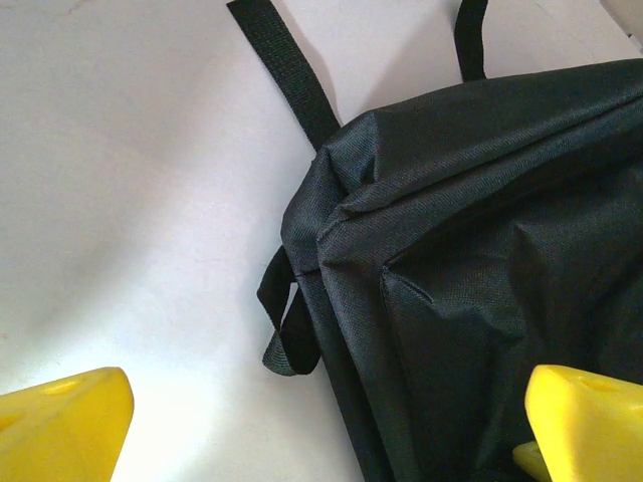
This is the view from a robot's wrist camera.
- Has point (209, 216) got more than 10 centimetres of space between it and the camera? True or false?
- True
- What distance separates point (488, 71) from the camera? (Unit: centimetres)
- 31.5 centimetres from the camera.
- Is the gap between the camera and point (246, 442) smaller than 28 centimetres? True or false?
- True
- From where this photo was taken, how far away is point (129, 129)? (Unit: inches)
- Maybe 7.5 inches.
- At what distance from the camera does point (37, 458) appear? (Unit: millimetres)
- 66 millimetres or so.
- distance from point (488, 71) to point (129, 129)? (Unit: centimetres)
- The distance is about 27.2 centimetres.
